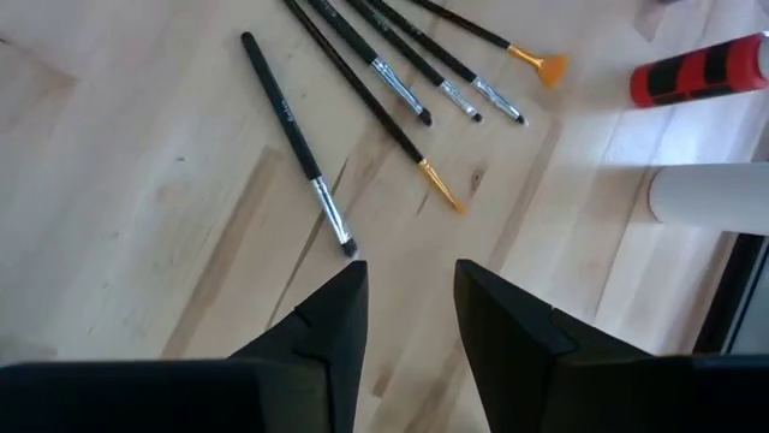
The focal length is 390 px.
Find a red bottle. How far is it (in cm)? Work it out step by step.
Pixel: (722, 70)
Edges: (697, 50), (706, 96)
Span in pixels = √((706 − 697)² + (96 − 50)²) = 47 px
Physical span ≈ 3.1 cm
Depth = focal length × physical span / span in pixels = 390 × 3.1 / 47 = 25.7 cm
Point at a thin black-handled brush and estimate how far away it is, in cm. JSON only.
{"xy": [303, 152], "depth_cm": 21.5}
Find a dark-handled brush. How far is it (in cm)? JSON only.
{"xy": [380, 67], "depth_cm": 22.6}
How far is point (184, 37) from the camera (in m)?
0.19
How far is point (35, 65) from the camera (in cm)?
17.5
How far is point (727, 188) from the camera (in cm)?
26.4
